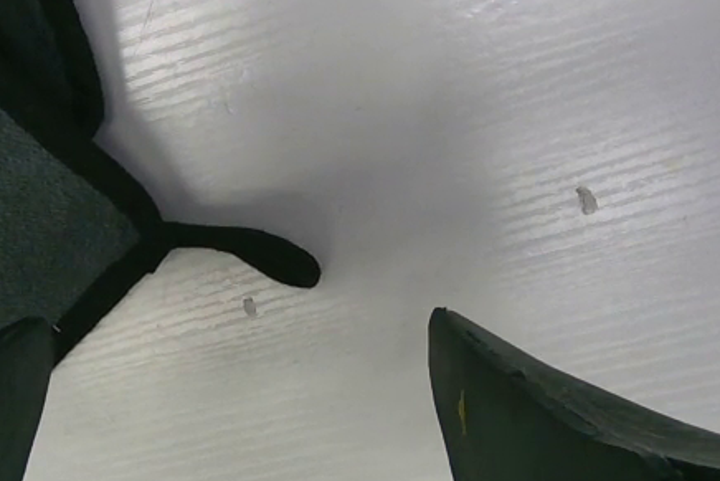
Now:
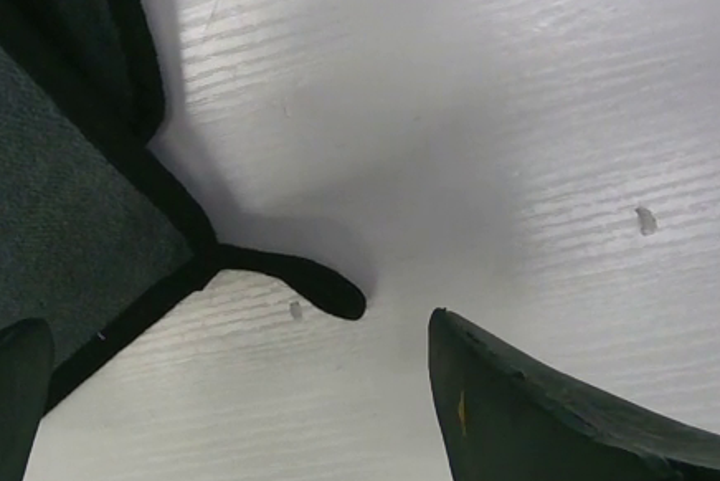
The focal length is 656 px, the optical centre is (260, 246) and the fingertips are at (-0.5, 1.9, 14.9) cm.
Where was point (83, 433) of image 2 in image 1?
[45, 441]
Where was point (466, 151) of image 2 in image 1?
[409, 138]
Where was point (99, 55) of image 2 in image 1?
[36, 57]
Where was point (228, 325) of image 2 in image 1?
[182, 325]
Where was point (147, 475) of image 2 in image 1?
[112, 480]
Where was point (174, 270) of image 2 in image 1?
[123, 254]
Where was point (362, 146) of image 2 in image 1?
[306, 137]
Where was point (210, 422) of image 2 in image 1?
[171, 423]
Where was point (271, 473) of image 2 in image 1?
[236, 472]
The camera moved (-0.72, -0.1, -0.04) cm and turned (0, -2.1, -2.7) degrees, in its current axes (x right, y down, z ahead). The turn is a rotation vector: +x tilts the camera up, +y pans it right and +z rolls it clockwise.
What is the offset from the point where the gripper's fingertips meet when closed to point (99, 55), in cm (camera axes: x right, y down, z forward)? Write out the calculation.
Match in image 1: (36, 57)
Lens distortion: small
Without the rotation = (36, 57) rotated by (0, 2.1, 2.7) degrees = (72, 50)
Disparity in x = 72 - 99 = -27 px
Pixels from centre = 72 - 260 = -188 px
Depth = (focal length * move right - pixels from centre * move ahead) / disparity = (656 * (-0.72) - (-188) * (-0.04)) / (-27) = (-472.32 - 7.52) / (-27) = -479.84 / (-27) = 17.8 cm
Right of the camera = (x - centre x) * depth / focal length = (99 - 260) * 17.8 / 656 = -4.4 cm
Down from the camera = (y - centre y) * depth / focal length = (55 - 246) * 17.8 / 656 = -5.2 cm
Offset = (right, down, depth) - fingertips = (-4.4, -5.2, 17.8) - (-0.5, 1.9, 14.9) = (-3.9, -7.1, 2.9) cm
Between the fingers? no
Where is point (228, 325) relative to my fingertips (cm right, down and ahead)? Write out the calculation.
Match in image 1: (182, 325)
Lens distortion: small
Without the rotation = (182, 325) rotated by (0, 2.1, 2.7) degrees = (203, 322)
Disparity in x = 203 - 228 = -25 px
Pixels from centre = 203 - 260 = -57 px
Depth = (focal length * move right - pixels from centre * move ahead) / disparity = (656 * (-0.72) - (-57) * (-0.04)) / (-25) = (-472.32 - 2.28) / (-25) = -474.6 / (-25) = 19.0 cm
Right of the camera = (x - centre x) * depth / focal length = (228 - 260) * 19.0 / 656 = -0.9 cm
Down from the camera = (y - centre y) * depth / focal length = (325 - 246) * 19.0 / 656 = 2.3 cm
Offset = (right, down, depth) - fingertips = (-0.9, 2.3, 19.0) - (-0.5, 1.9, 14.9) = (-0.4, 0.4, 4.1) cm
Between the fingers? no
